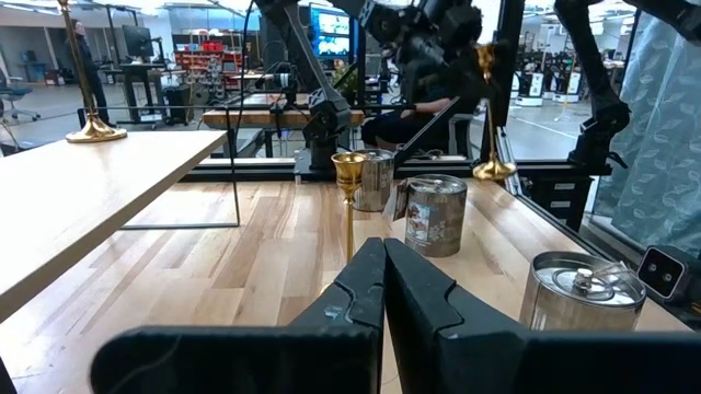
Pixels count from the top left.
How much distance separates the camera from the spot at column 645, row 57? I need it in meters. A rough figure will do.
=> 1.48 meters.
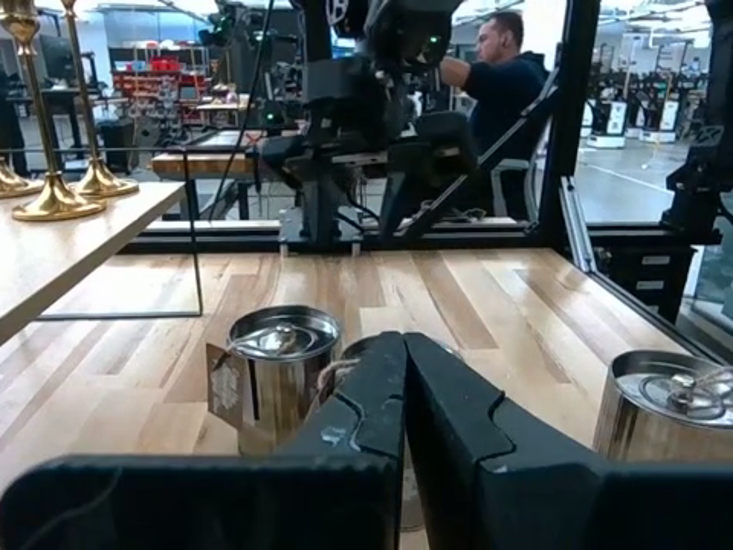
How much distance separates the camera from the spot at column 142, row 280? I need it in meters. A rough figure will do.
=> 0.64 meters.
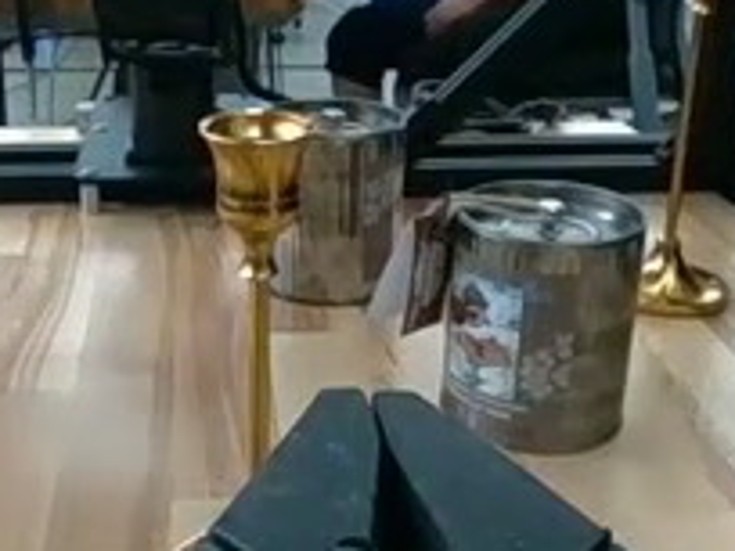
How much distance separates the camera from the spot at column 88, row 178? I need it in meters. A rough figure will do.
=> 0.72 meters.
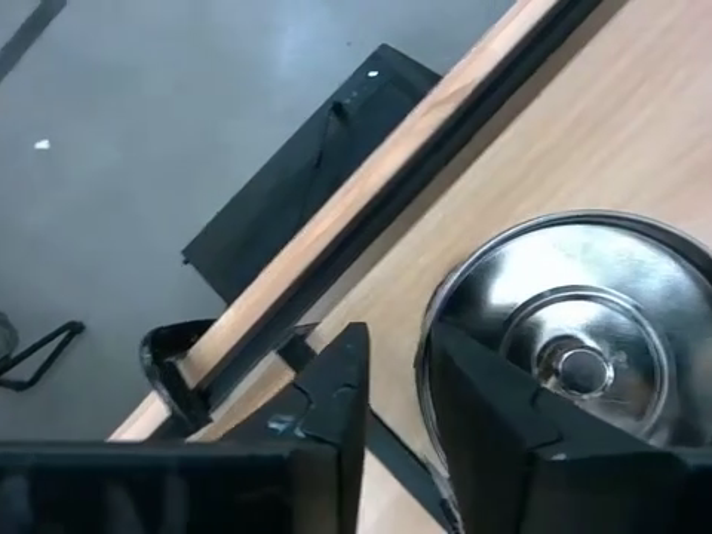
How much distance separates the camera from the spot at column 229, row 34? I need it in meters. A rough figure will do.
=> 1.29 meters.
